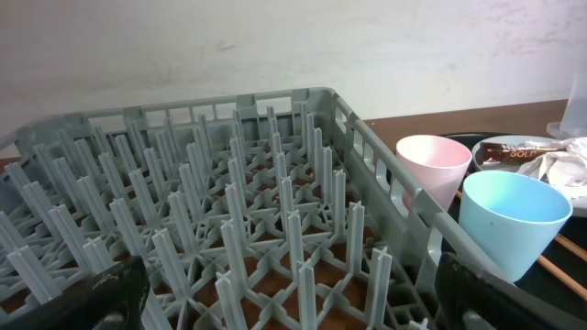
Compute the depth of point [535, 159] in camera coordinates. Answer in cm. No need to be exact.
Around 38 cm.
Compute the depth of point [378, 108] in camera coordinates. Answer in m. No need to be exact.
Around 0.64 m.
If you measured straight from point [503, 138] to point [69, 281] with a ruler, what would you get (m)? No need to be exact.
Around 0.61 m.
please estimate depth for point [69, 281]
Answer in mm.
Around 295 mm.
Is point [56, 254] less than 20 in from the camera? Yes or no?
Yes.
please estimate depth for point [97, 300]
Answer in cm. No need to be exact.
Around 7 cm.
